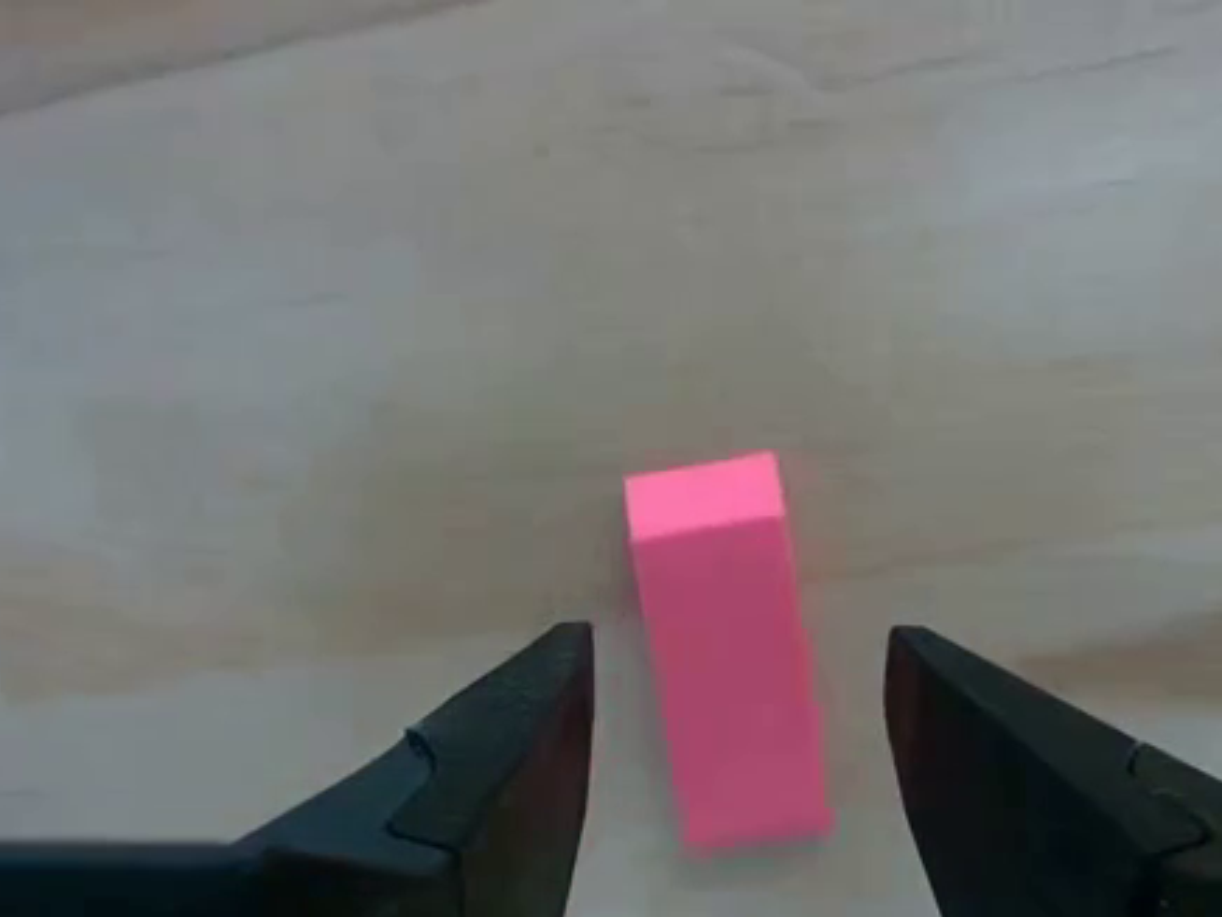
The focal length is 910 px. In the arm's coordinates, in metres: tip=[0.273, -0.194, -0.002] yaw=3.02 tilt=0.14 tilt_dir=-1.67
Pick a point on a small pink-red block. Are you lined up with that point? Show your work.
Small pink-red block: at (710, 601)
Going straight down, the gripper lands at: (754, 657)
Gap right in the image: about -0.006 m
Gap up in the image: about 0.007 m
Image right, in the arm's axes = (cos(yaw), sin(yaw)) = (cos(3.02), sin(3.02)) = (-0.993, 0.121)
Image up, in the arm's axes = (-sin(yaw), cos(yaw)) = (-0.121, -0.993)
Move = gap right * image right + gap up * image up = -0.006 * (-0.993, 0.121) + 0.007 * (-0.121, -0.993) = (0.005, -0.008) m
Target = tip + move = (0.273, -0.194) + (0.005, -0.008) = (0.278, -0.202) m
Length of the move = sqrt(0.005^2 + (-0.008)^2) = 0.009 m
Lined up (within 0.02 m)? 0.009 < 0.02, so yes
